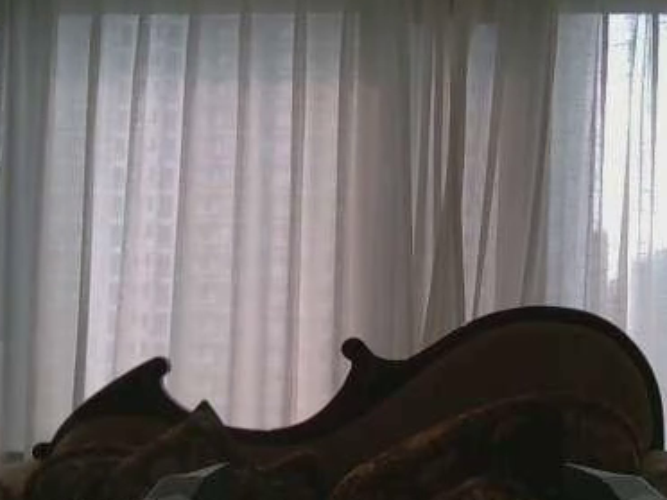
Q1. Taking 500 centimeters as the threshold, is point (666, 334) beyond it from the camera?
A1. no

